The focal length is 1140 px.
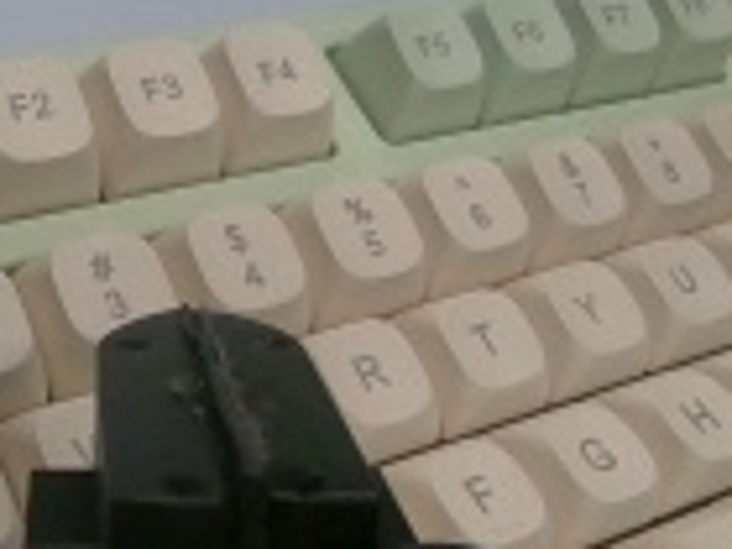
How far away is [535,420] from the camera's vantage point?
5.98 inches

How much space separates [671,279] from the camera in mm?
176

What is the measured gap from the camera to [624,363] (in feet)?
0.543

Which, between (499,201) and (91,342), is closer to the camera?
(91,342)

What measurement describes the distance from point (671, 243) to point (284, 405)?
0.108 metres

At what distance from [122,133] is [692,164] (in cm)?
9.0

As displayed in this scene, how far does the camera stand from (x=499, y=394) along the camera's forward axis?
15.1 cm

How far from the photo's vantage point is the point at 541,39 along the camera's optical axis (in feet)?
0.629

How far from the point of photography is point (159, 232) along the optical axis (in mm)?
148

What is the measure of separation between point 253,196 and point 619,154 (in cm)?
5.9

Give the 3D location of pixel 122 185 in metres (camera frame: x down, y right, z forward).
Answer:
(-0.012, -0.032, 0.149)

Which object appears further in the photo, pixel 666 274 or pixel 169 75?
pixel 666 274

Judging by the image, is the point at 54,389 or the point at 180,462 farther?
the point at 54,389

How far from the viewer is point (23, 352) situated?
12.1 cm

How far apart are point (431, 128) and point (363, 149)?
0.041 feet

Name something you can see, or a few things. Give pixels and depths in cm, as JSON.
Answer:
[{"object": "keyboard", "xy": [431, 316], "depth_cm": 15.3}]

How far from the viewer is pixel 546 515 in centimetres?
14.1

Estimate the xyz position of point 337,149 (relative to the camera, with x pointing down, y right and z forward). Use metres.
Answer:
(-0.018, -0.005, 0.172)
